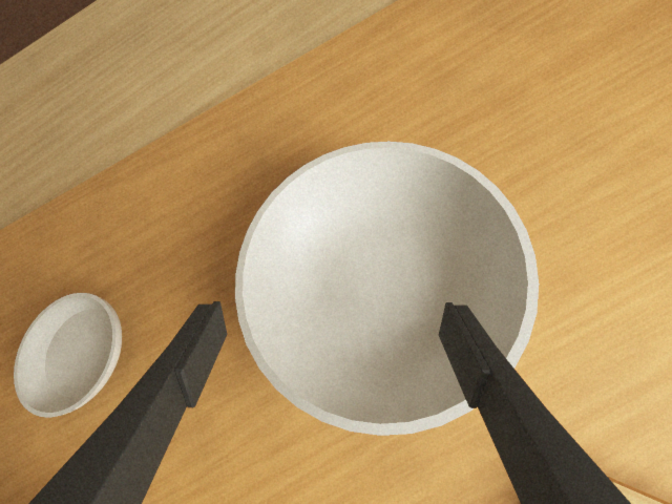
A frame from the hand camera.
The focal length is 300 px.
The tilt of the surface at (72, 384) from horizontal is 0°.
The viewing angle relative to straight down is 21°.
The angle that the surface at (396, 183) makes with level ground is 48°.
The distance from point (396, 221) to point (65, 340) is 0.171 metres.
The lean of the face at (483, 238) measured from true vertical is 39°.
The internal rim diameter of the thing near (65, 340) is 0.051 metres.
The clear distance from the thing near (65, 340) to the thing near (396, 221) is 0.069 metres.
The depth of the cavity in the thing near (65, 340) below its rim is 0.008 metres.
